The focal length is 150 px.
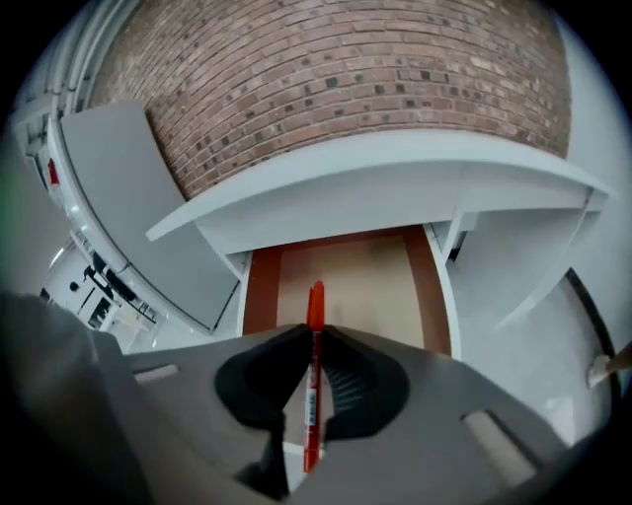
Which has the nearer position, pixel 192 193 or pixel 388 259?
pixel 388 259

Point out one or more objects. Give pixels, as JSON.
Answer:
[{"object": "red pen", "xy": [314, 324]}]

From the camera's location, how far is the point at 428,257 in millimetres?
186

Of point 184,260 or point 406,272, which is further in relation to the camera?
point 184,260

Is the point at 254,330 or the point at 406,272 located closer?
the point at 254,330

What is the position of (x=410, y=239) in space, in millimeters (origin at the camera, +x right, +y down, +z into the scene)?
(169, -22, 250)

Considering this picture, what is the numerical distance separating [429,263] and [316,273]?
0.681 ft

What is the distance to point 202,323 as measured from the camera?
0.77 meters

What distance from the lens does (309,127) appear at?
0.53m

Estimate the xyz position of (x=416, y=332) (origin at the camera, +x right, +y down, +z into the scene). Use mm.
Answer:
(175, 147, 219)

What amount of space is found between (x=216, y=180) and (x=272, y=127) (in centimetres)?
45.1

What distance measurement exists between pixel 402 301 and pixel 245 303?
273 mm

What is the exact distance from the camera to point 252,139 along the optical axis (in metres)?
0.57

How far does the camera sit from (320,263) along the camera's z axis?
31.7 cm

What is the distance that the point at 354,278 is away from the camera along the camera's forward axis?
0.29 m

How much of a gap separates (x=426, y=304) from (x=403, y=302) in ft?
0.16

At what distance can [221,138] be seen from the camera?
0.57 meters

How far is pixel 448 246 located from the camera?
0.515 feet
